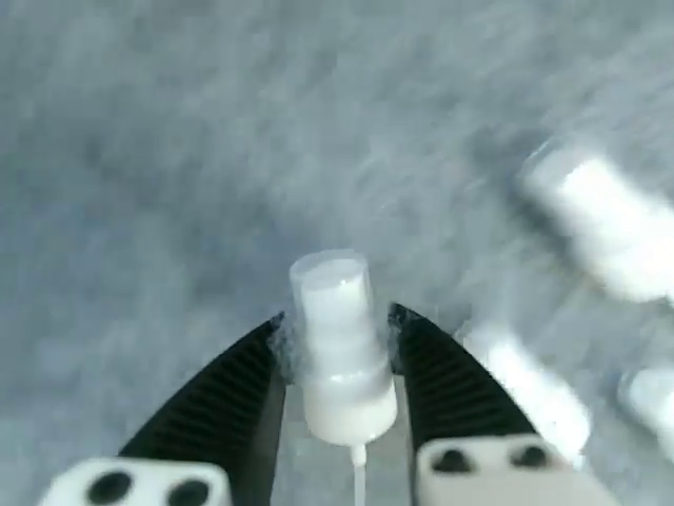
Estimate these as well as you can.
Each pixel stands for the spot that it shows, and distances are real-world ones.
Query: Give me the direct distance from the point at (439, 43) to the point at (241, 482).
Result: 9.4 centimetres
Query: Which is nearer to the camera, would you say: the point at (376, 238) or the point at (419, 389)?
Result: The point at (419, 389)
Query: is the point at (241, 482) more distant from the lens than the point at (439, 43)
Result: Nope
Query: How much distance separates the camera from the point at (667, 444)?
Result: 14.6 centimetres
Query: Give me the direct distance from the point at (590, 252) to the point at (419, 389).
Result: 5.0 centimetres
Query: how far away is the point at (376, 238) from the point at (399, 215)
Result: 0.9 centimetres
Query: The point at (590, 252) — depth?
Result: 10.7 centimetres
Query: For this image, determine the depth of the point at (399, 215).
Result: 12.0 centimetres
